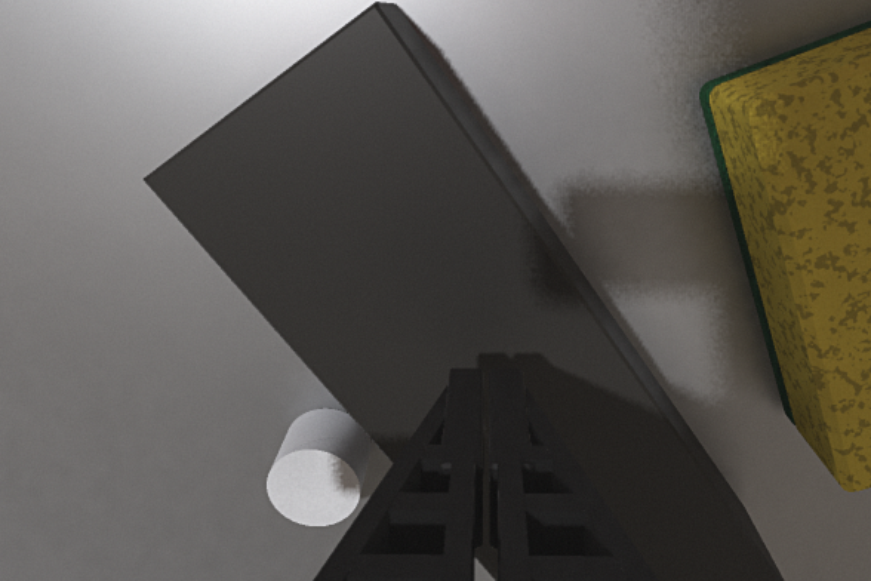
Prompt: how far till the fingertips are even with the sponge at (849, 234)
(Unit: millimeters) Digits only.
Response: 17

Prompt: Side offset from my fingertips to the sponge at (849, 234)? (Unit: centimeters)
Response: right by 7.2

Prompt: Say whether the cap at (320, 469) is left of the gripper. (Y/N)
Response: Y

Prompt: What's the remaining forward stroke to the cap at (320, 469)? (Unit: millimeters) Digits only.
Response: 30

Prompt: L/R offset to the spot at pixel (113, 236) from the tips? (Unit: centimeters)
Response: left by 9.5

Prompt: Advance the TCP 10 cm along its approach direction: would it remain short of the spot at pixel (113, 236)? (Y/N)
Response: N

